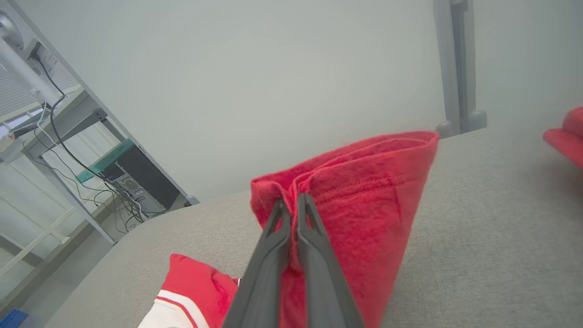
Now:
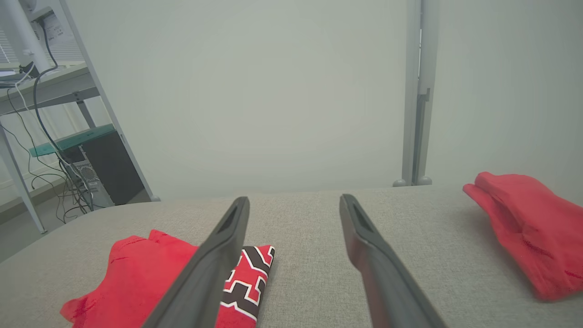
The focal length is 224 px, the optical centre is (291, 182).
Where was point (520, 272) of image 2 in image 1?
out of view
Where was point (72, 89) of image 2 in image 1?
[86, 113]
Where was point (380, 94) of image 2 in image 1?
[400, 20]
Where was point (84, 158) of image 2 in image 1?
[123, 172]
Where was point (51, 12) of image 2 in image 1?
[38, 44]
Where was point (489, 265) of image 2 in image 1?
out of view
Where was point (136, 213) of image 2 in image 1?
[169, 225]
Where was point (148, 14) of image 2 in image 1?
[115, 14]
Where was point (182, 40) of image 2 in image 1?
[157, 30]
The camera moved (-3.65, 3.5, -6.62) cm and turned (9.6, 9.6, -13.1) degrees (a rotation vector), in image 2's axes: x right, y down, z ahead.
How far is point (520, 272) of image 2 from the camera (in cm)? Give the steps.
In image 1: out of view, so can't triangulate
Depth by eye ≈ 21.8 cm
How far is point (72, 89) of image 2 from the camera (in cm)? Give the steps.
In image 1: (86, 113)
Lens distortion: too large to triangulate
Depth by eye ≈ 83.7 cm
